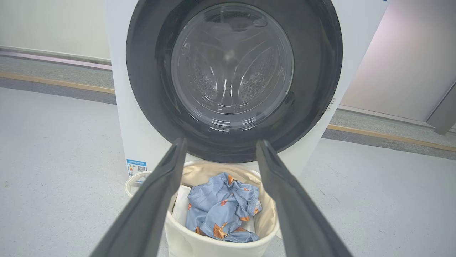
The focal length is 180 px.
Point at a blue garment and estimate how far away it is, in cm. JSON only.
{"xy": [225, 204], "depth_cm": 46.3}
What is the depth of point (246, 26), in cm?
38.9
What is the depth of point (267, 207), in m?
0.49
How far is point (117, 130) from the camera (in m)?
0.94
